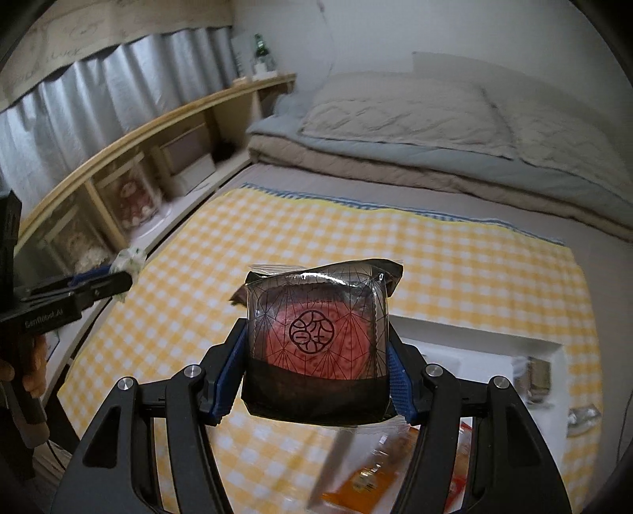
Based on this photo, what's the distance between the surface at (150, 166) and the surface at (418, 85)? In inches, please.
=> 37.0 inches
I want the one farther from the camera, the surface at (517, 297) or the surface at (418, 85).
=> the surface at (418, 85)
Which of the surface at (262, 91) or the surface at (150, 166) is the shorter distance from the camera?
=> the surface at (150, 166)
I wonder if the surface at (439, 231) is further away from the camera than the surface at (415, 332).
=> yes
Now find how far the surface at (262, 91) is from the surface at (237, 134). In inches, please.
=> 8.3 inches
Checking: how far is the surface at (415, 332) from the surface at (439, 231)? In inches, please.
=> 9.7 inches
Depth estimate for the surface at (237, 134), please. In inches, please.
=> 35.1 inches
